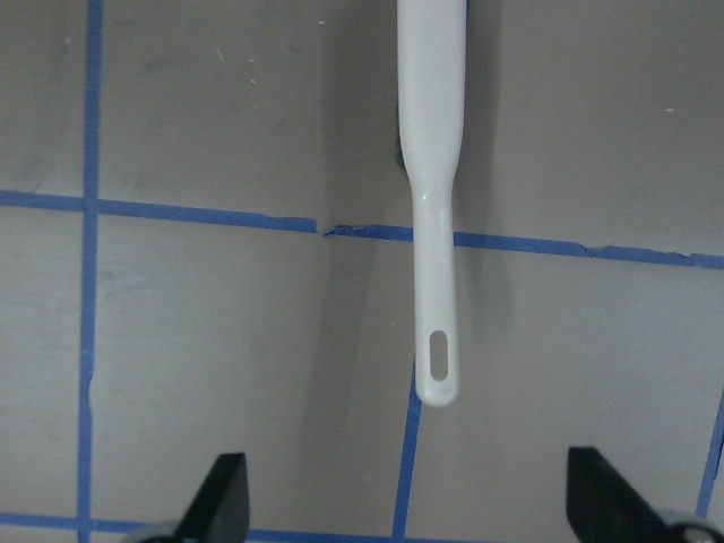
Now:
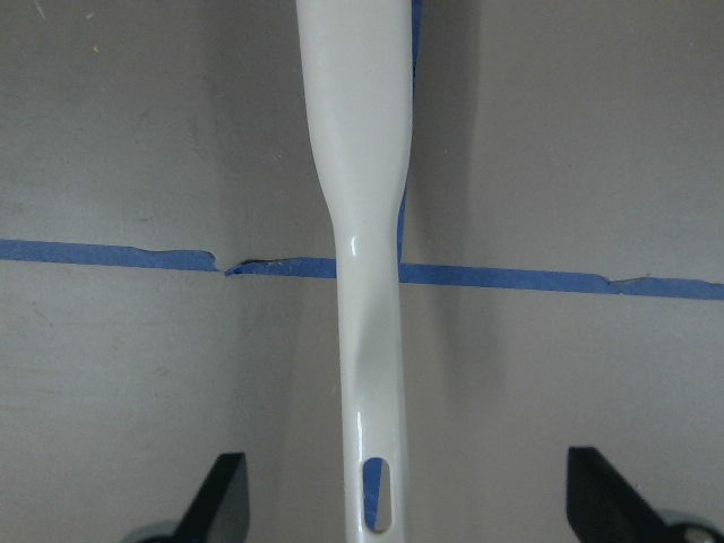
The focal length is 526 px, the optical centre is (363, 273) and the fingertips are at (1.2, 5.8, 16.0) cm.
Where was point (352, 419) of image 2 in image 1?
[424, 307]
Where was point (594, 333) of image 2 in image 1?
[576, 285]
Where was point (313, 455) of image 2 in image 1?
[376, 371]
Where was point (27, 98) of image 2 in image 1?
[204, 112]
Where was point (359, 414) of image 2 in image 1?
[428, 304]
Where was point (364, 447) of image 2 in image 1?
[431, 324]
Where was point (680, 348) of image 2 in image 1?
[637, 299]
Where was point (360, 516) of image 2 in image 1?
[428, 369]
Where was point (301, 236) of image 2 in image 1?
[376, 210]
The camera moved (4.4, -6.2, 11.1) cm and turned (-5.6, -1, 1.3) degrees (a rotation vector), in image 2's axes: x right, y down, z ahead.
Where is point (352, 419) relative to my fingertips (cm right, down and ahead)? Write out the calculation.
Match in image 1: (424, 307)
Lens distortion: small
Corrected for the turn = (424, 307) rotated by (5.6, 1, -1.3) degrees = (433, 254)
Disparity in y = 254 - 419 = -165 px
Pixels from centre = 254 - 273 = -19 px
Depth = (focal length * move down - pixels from centre * move ahead) / disparity = (526 * (-6.2) - (-19) * 11.1) / (-165) = (-3261.2 - (-210.9)) / (-165) = -3050.3 / (-165) = 18.5 cm
Right of the camera = (x - centre x) * depth / focal length = (352 - 363) * 18.5 / 526 = -0.4 cm
Down from the camera = (y - centre y) * depth / focal length = (419 - 273) * 18.5 / 526 = 5.1 cm
Offset = (right, down, depth) - fingertips = (-0.4, 5.1, 18.5) - (1.2, 5.8, 16.0) = (-1.6, -0.7, 2.5) cm
Between the fingers? no
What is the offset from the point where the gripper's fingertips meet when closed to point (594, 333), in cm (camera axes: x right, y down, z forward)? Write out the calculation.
Match in image 1: (576, 285)
Lens distortion: small
Corrected for the turn = (576, 285) rotated by (5.6, 1, -1.3) degrees = (587, 228)
Disparity in y = 228 - 333 = -105 px
Pixels from centre = 228 - 273 = -45 px
Depth = (focal length * move down - pixels from centre * move ahead) / disparity = (526 * (-6.2) - (-45) * 11.1) / (-105) = (-3261.2 - (-499.5)) / (-105) = -2761.7 / (-105) = 26.3 cm
Right of the camera = (x - centre x) * depth / focal length = (594 - 363) * 26.3 / 526 = 11.6 cm
Down from the camera = (y - centre y) * depth / focal length = (333 - 273) * 26.3 / 526 = 3.0 cm
Offset = (right, down, depth) - fingertips = (11.6, 3.0, 26.3) - (1.2, 5.8, 16.0) = (10.4, -2.8, 10.3) cm
Between the fingers? no
